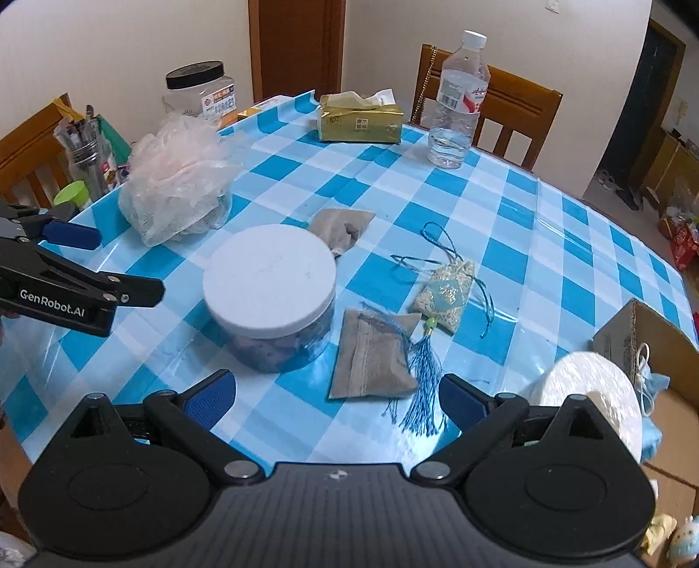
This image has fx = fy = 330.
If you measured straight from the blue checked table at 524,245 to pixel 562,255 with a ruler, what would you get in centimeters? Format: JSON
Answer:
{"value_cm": 6.1}
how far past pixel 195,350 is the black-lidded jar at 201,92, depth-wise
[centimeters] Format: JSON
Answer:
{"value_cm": 10.6}
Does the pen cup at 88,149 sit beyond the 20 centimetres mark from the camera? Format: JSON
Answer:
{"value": true}
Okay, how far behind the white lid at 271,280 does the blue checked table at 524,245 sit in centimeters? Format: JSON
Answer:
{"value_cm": 14.3}
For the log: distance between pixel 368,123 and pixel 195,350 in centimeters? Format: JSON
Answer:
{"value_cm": 41.1}
